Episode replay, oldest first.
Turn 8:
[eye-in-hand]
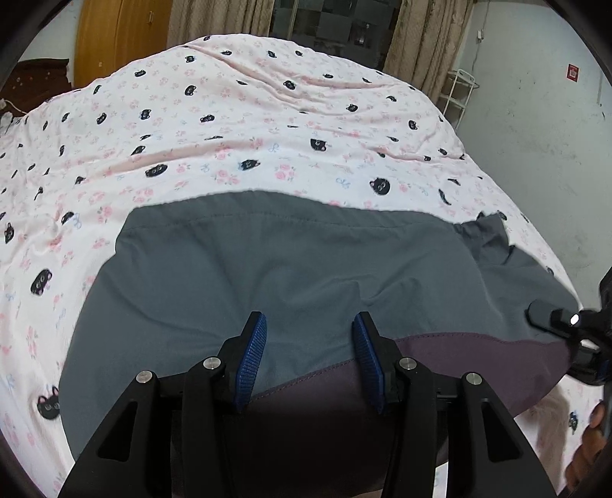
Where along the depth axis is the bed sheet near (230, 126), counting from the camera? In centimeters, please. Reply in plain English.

Along the camera's viewing axis, the bed sheet near (230, 126) is 38.4 cm out.

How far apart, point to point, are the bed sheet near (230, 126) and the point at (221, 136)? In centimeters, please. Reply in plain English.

The 3D distance between the bed sheet near (230, 126) and the point at (221, 136) comes to 5.2 cm.

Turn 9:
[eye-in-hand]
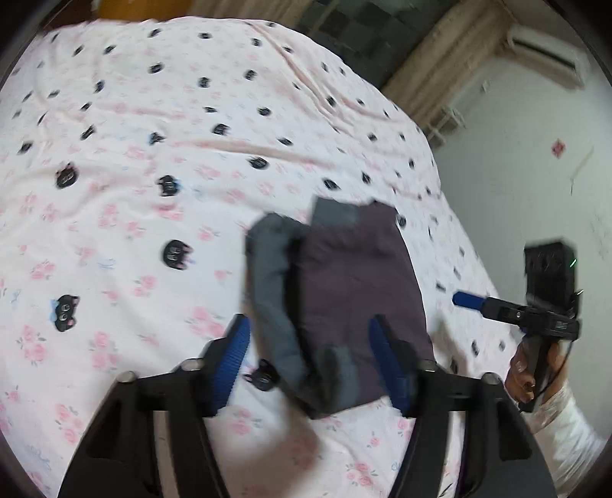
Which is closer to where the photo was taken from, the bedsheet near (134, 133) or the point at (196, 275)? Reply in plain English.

Of the point at (196, 275) and the bedsheet near (134, 133), the one nearer the lens is the point at (196, 275).

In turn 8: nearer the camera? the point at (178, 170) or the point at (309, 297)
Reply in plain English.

Out of the point at (178, 170) and the point at (309, 297), closest to the camera is the point at (309, 297).

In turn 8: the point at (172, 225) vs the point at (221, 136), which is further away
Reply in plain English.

Checking the point at (172, 225) against the point at (221, 136), the farther from the camera turns out to be the point at (221, 136).

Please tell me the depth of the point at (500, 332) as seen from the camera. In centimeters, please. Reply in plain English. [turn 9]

The camera is separated from the point at (500, 332) by 45.4 cm.

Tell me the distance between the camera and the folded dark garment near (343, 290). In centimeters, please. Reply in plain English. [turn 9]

The photo places the folded dark garment near (343, 290) at a depth of 18.6 cm.

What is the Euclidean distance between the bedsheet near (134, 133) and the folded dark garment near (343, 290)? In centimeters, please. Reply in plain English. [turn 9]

From the bedsheet near (134, 133) to the folded dark garment near (343, 290) it is 35.5 cm.

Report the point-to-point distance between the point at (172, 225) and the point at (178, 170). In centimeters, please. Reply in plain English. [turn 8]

The straight-line distance between the point at (172, 225) and the point at (178, 170) is 15.7 cm.

